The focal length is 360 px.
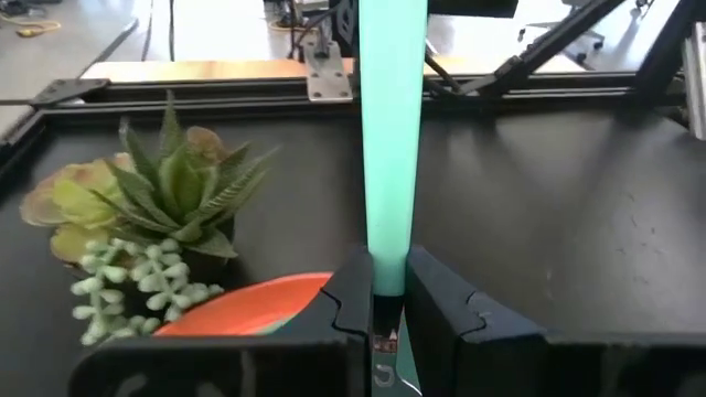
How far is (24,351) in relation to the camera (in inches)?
8.27

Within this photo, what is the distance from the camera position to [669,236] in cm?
29.4

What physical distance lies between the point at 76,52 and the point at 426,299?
3.236 metres

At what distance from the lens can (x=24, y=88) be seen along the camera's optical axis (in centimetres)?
206.2

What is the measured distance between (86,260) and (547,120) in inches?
18.02

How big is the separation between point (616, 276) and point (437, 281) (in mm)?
259

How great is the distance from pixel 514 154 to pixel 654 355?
36.7cm

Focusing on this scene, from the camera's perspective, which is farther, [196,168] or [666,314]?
[666,314]

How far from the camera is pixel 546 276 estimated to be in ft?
0.860

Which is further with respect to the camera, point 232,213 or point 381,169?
point 232,213

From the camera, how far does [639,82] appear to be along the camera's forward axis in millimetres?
460

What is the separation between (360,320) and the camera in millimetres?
62

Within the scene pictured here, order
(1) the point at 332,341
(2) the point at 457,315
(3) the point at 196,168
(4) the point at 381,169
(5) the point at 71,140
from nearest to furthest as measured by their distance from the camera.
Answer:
(1) the point at 332,341
(2) the point at 457,315
(4) the point at 381,169
(3) the point at 196,168
(5) the point at 71,140

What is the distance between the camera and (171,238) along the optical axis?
18.8 centimetres

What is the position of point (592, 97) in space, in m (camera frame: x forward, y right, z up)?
(0.455, 0.305, 0.134)

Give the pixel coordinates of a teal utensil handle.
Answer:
(393, 133)

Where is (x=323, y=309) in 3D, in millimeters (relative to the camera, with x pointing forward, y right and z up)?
(66, -6, -20)

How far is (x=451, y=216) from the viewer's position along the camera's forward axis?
30.4 centimetres
